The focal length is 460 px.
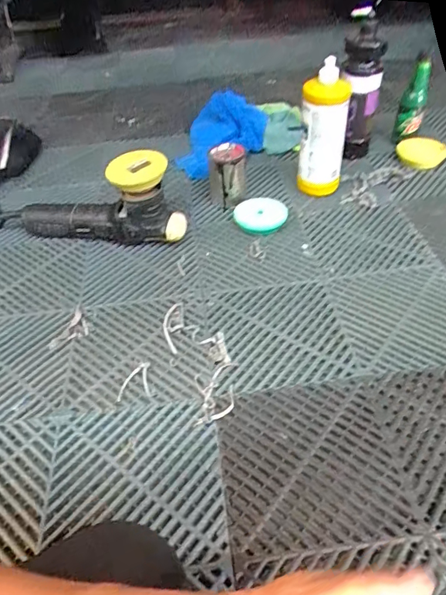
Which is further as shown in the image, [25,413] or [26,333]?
[26,333]

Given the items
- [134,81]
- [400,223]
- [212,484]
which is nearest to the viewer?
[212,484]

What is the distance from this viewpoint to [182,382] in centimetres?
63.2

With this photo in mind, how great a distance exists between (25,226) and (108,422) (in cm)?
50.8

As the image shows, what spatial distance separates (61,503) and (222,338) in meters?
0.295

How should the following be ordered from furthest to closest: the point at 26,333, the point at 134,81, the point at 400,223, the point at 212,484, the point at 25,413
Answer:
the point at 134,81 → the point at 400,223 → the point at 26,333 → the point at 25,413 → the point at 212,484

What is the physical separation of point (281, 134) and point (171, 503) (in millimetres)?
884

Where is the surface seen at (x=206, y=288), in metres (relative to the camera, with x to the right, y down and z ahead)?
(-0.028, -0.015, 0.765)

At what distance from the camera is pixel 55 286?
802 millimetres

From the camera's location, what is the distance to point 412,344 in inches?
25.83

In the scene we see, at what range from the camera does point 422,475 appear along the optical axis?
1.710 feet

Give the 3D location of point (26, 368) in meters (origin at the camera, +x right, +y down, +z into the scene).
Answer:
(-0.279, 0.101, 0.659)

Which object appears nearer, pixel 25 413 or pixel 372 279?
pixel 25 413

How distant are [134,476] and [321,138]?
0.660m

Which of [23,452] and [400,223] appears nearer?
[23,452]

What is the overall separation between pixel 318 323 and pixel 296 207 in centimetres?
31.1

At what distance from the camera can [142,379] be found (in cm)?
63.8

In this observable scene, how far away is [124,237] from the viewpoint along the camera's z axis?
0.844m

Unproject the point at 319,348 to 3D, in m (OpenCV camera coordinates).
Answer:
(0.137, 0.073, 0.659)

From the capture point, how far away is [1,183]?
1093 millimetres

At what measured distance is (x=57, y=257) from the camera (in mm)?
860

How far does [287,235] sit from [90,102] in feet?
3.242

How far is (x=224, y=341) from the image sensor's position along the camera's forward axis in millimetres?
676
